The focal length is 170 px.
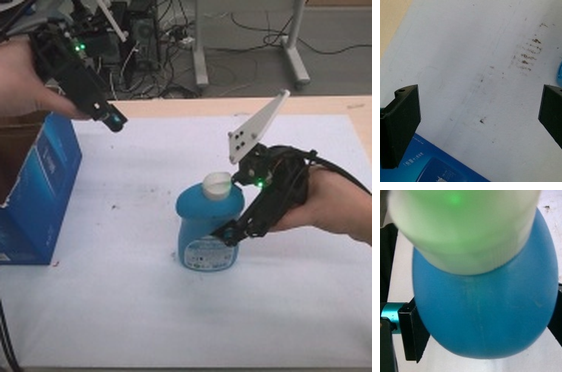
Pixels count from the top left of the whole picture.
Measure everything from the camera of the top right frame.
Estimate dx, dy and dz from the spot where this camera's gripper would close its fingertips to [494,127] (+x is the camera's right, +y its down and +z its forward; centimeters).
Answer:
(3.8, 6.0, 19.0)

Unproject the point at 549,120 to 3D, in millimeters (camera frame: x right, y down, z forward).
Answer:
(47, 18, 101)

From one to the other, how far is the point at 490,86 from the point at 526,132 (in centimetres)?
10.5

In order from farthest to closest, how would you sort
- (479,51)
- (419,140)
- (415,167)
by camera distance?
(479,51), (419,140), (415,167)

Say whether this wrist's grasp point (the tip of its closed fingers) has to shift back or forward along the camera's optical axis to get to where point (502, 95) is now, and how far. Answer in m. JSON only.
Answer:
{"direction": "forward", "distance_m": 0.194}

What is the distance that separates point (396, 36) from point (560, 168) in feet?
1.312

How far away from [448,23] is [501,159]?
28.0cm

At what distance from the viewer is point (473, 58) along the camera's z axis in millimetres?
319

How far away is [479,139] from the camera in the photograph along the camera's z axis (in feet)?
0.999

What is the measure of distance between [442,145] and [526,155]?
0.154 meters

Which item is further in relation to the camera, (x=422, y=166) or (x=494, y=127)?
(x=494, y=127)

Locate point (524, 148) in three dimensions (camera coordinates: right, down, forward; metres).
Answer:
(0.095, 0.104, 0.296)

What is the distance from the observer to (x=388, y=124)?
0.225ft

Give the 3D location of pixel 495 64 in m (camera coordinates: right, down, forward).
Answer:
(0.046, -0.051, 0.314)

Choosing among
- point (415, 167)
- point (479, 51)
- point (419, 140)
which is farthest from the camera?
point (479, 51)

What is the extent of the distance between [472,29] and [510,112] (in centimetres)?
17.7

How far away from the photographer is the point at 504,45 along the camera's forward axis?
12.41 inches

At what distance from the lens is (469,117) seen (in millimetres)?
310

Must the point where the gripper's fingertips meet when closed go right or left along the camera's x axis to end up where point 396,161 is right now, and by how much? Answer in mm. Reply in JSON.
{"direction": "left", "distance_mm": 40}

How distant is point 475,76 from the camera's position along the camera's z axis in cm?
31.5

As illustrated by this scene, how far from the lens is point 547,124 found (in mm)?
104

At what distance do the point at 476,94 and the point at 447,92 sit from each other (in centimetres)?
5.6

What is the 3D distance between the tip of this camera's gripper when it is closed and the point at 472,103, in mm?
198

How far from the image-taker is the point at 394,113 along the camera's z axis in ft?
0.240

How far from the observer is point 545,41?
0.308 metres
